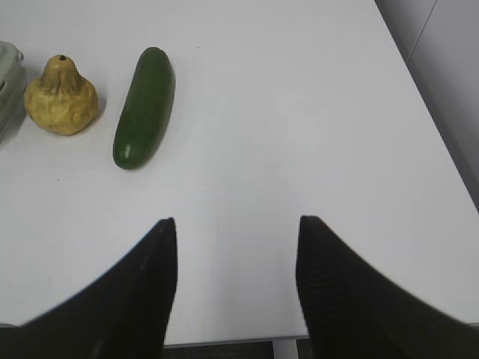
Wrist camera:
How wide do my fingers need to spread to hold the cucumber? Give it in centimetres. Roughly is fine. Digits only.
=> 5
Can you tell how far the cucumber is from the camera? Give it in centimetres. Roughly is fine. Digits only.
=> 41
